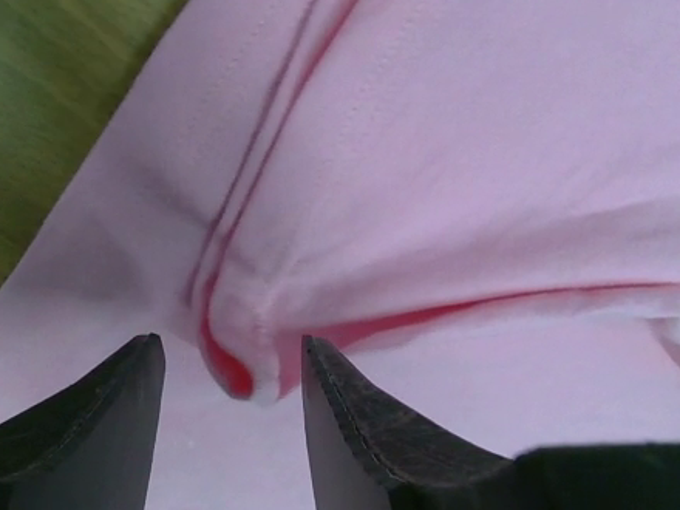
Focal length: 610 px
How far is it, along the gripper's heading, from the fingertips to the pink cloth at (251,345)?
Still 1.0 centimeters.
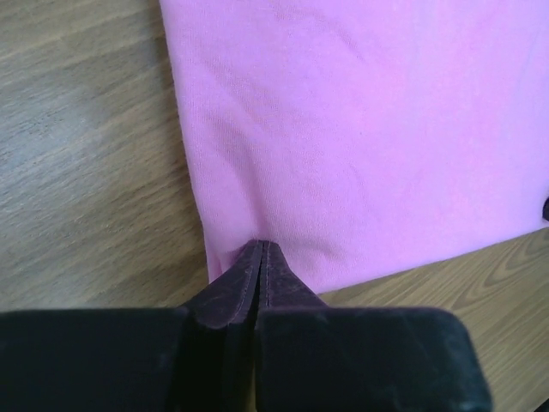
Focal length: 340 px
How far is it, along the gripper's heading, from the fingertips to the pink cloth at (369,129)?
Still 4.1 centimeters.
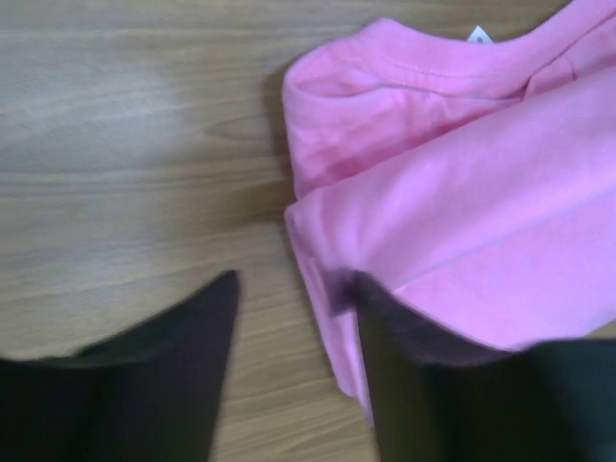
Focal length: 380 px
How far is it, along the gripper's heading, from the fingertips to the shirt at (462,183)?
Still 3.5 centimeters.
